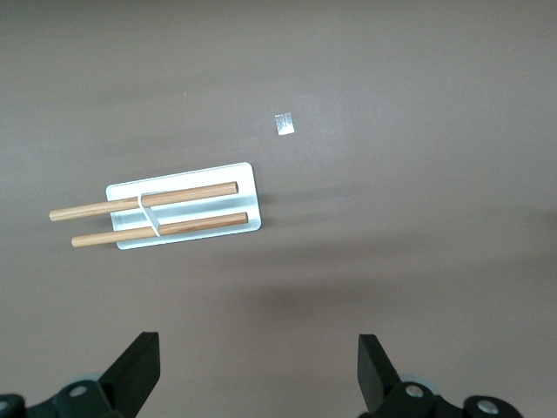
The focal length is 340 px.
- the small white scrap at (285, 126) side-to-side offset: 1.5 centimeters to the right
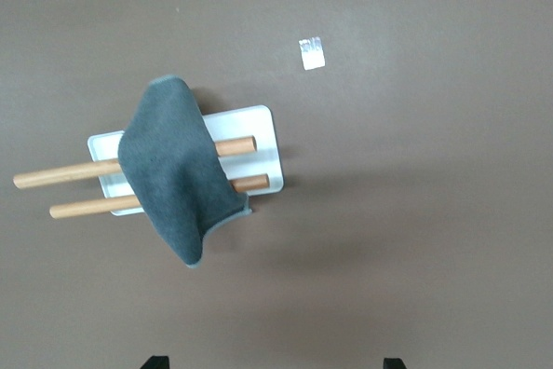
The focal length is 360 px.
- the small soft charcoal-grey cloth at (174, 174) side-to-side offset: 10.3 centimeters to the left
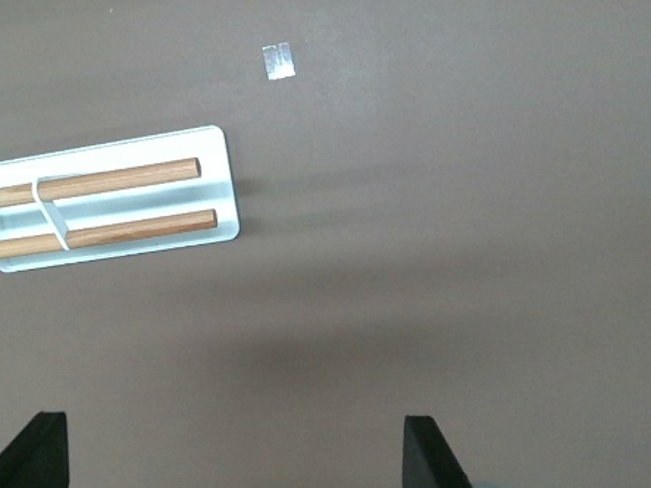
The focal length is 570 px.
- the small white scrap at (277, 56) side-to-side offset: 1.3 centimeters to the right
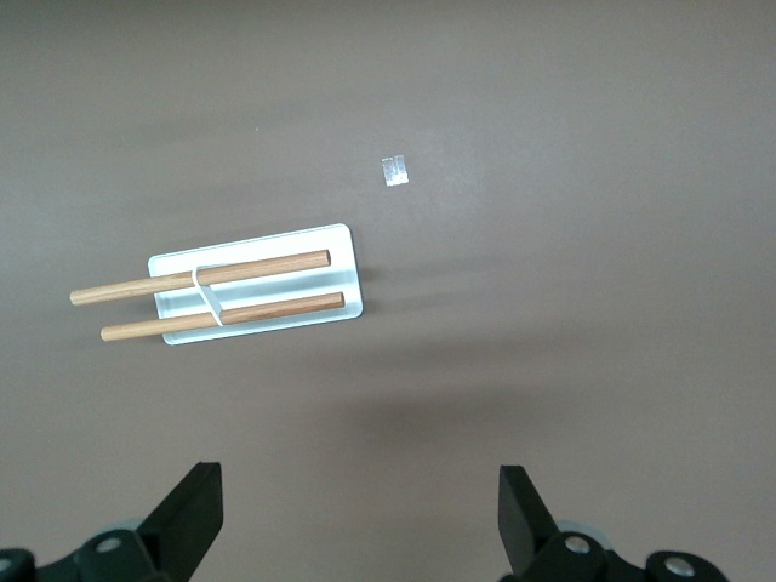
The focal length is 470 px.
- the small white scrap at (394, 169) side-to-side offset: 1.3 centimeters to the right
